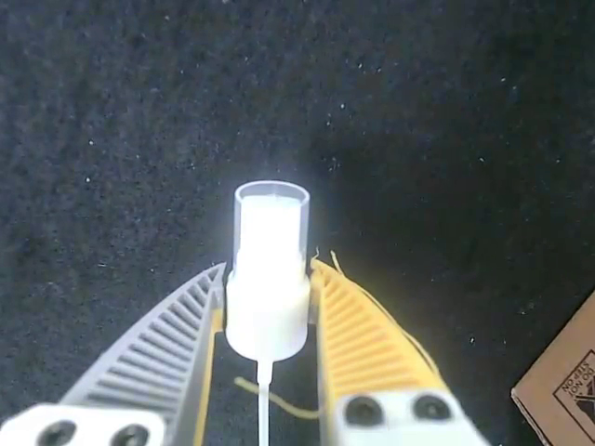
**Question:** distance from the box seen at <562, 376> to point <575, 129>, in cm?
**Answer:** 9 cm.

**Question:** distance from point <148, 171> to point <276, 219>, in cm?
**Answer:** 5 cm.

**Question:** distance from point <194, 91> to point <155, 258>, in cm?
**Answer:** 6 cm.

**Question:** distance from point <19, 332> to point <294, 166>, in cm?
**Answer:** 12 cm.

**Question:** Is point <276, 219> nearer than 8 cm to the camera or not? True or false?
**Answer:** False.

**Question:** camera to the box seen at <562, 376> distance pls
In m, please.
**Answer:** 0.16 m.

